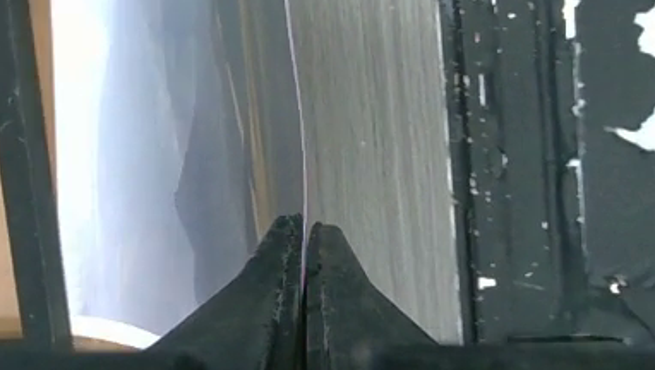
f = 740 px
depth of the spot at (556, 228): 412 millimeters.
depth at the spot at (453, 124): 411 millimeters.
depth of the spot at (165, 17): 414 millimeters.
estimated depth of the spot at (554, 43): 395 millimeters.
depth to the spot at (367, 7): 405 millimeters.
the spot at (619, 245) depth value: 408 millimeters.
